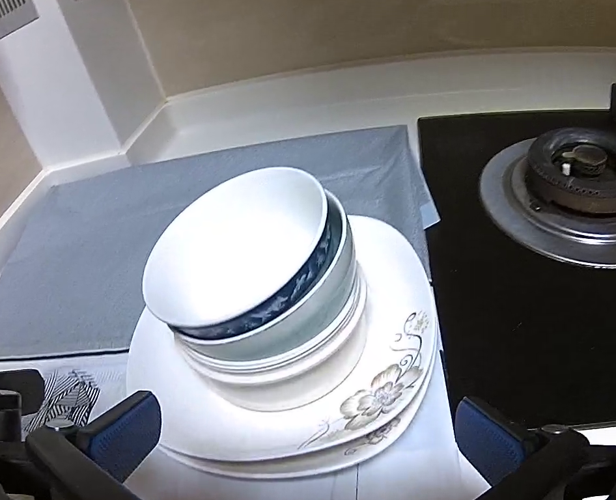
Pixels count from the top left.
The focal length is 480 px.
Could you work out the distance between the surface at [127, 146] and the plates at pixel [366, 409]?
Between the surface at [127, 146] and the plates at pixel [366, 409], the distance is 0.486 m.
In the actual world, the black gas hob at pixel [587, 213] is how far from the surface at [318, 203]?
distance from the black gas hob at pixel [587, 213] to the surface at [318, 203] is roughly 0.252 m
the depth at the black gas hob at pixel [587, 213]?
The distance from the camera to the black gas hob at pixel [587, 213] is 0.359 m.
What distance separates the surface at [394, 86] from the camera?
The range from the camera to the surface at [394, 86] is 0.613 m.
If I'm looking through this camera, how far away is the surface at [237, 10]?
The distance from the camera to the surface at [237, 10] comes out to 0.588 m.
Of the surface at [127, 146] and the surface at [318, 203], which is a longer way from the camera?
Between the surface at [127, 146] and the surface at [318, 203], the more distant from the lens is the surface at [127, 146].
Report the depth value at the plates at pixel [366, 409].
Looking through the camera, the plates at pixel [366, 409] are about 0.257 m away.
